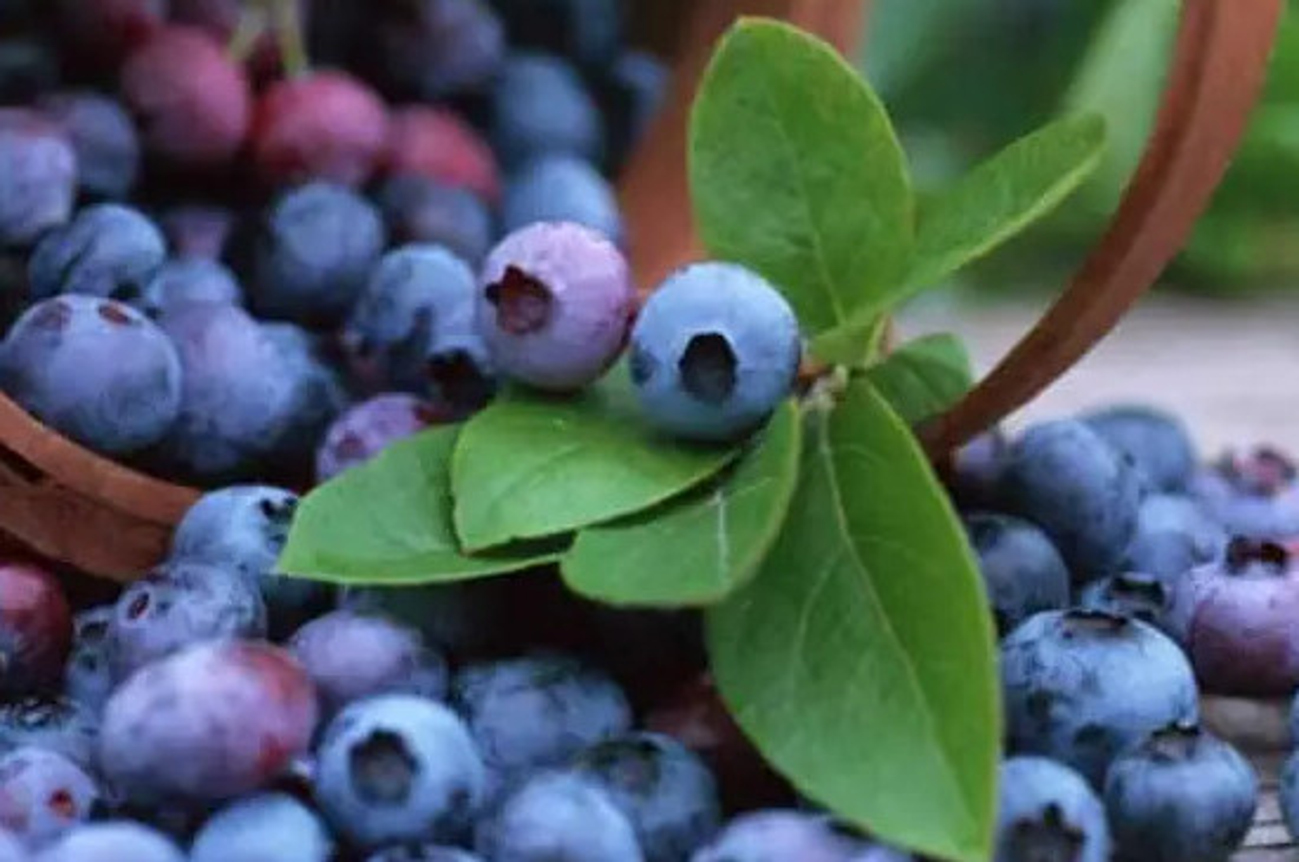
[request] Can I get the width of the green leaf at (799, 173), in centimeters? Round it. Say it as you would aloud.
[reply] Two centimetres.
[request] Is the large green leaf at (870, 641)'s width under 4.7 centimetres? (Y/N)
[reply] Y.
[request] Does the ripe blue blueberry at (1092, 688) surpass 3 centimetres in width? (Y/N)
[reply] N.
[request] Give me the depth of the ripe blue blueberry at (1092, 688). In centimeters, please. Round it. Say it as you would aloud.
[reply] Thirty-one centimetres.
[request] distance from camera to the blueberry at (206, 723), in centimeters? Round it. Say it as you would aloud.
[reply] Twenty-nine centimetres.
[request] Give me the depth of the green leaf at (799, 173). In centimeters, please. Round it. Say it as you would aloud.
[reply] Thirty-three centimetres.
